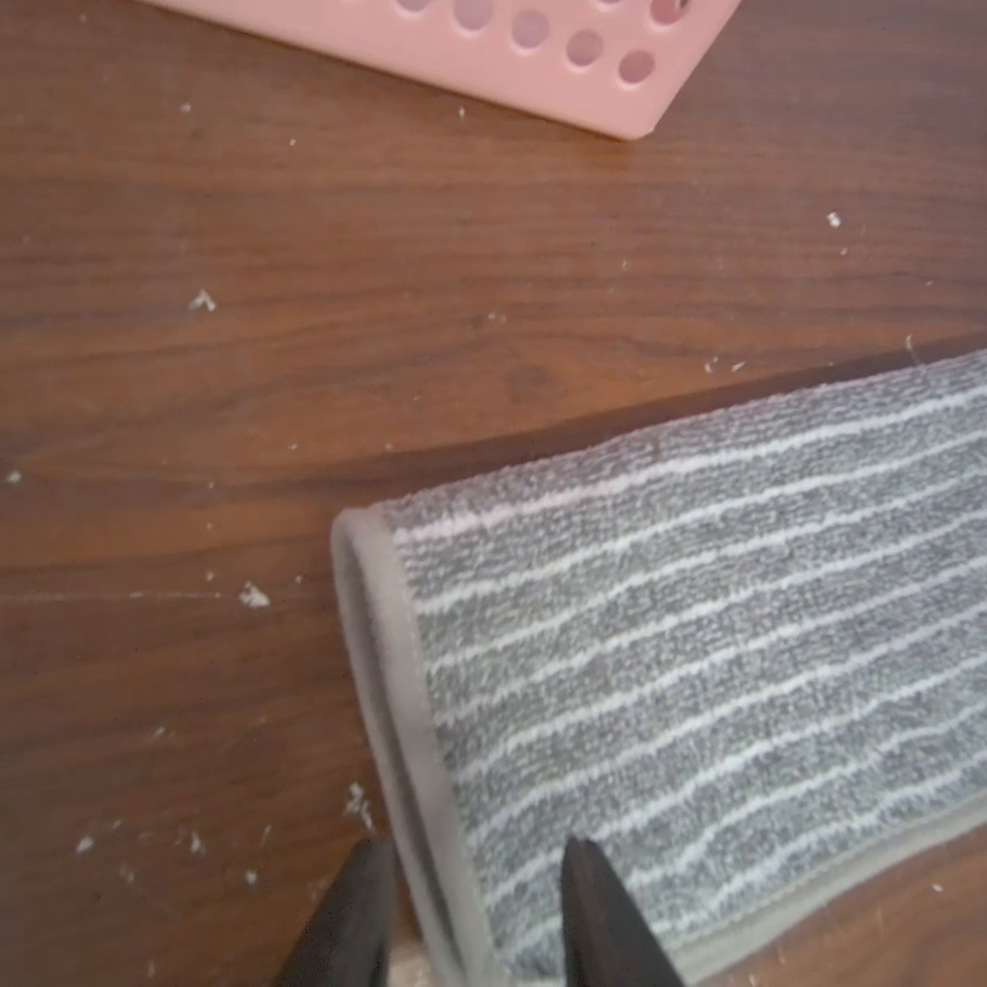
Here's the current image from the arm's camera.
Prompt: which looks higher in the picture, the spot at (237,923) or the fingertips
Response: The fingertips.

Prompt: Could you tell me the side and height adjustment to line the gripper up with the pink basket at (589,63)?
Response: 32 millimetres to the right, 122 millimetres up.

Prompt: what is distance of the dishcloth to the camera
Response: 148 millimetres.

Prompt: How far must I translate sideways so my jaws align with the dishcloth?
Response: 76 millimetres to the right.

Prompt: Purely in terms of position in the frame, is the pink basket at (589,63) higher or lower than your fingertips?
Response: Higher.

